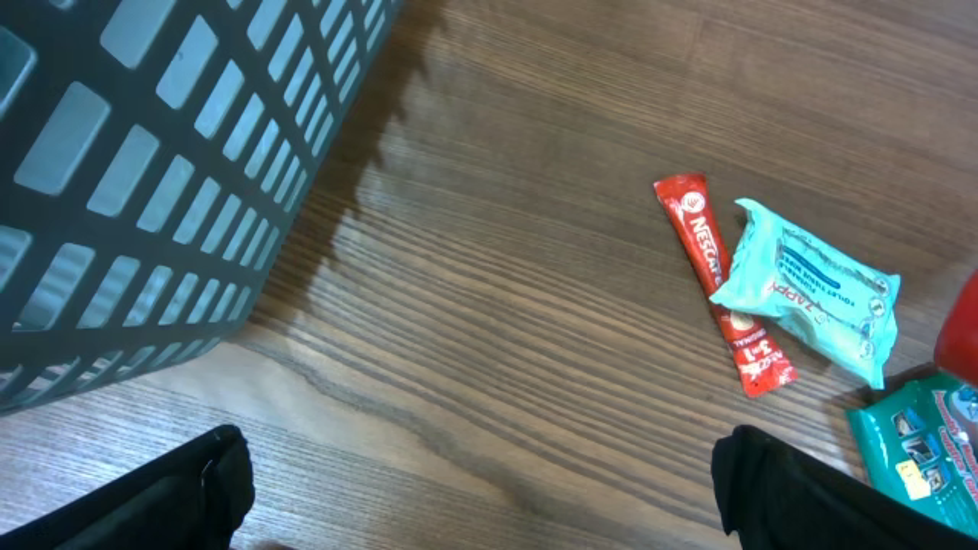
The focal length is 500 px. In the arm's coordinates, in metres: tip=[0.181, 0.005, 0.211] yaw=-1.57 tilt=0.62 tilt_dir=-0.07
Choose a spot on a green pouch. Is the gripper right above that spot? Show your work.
Green pouch: pixel (914, 433)
Going straight down, the gripper lands at: (471, 384)
Gap right in the image ~ 0.282 m
Gap up in the image ~ -0.028 m
Image right, in the arm's axes = (cos(yaw), sin(yaw)) = (cos(-1.57), sin(-1.57)) = (0.001, -1.000)
Image up, in the arm's axes = (-sin(yaw), cos(yaw)) = (1.000, 0.001)
Move = gap right * image right + gap up * image up = 0.282 * (0.001, -1.000) + (-0.028) * (1.000, 0.001) = (-0.028, -0.282) m
Goal = tip + move = (0.181, 0.005) + (-0.028, -0.282) = (0.153, -0.277) m
Distance to move = sqrt((-0.028)**2 + (-0.282)**2) = 0.283 m
Lined up (within 0.02 m)? 0.283 >= 0.02, so no
